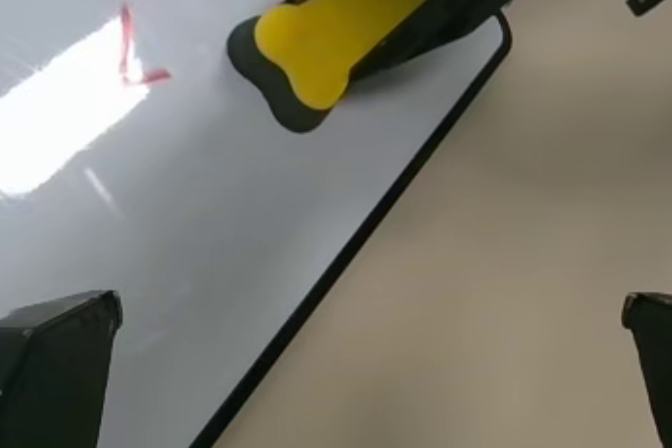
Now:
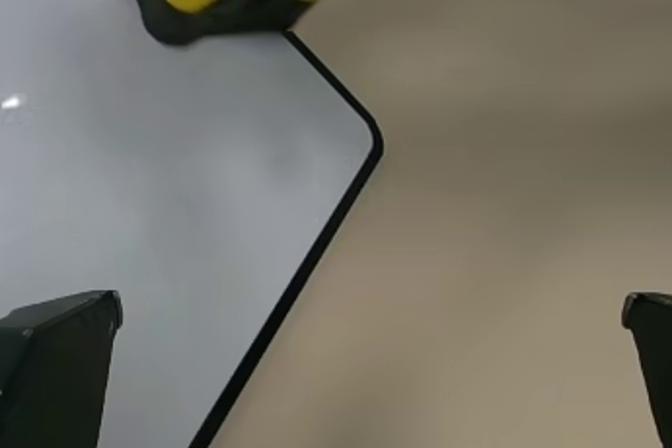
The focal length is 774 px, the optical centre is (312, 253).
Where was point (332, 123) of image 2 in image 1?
hidden
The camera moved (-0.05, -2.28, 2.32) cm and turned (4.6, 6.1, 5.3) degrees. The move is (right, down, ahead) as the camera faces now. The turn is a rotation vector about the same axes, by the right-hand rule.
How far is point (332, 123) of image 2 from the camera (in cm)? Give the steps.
Same point in image 1: hidden, so can't triangulate
Estimated depth ~ 26.8 cm
